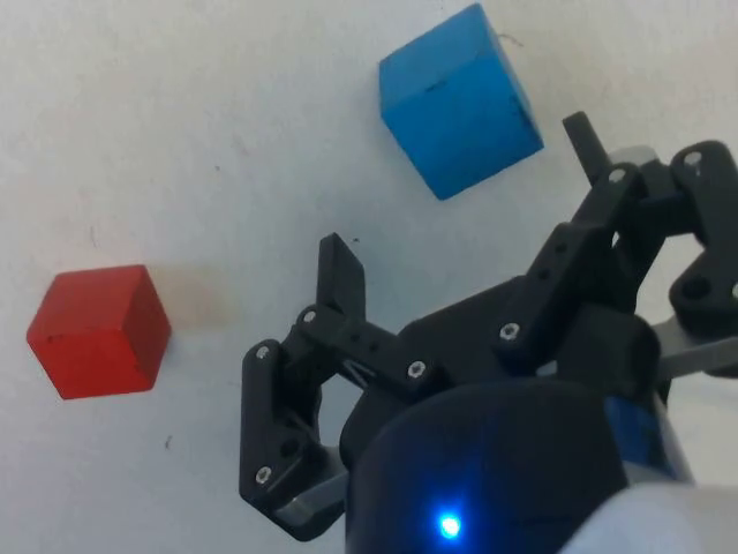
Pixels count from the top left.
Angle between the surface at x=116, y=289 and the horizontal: 90°
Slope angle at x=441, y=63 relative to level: 88°
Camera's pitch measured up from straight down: 39°
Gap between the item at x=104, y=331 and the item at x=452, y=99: 16.6 centimeters
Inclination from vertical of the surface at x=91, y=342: 90°
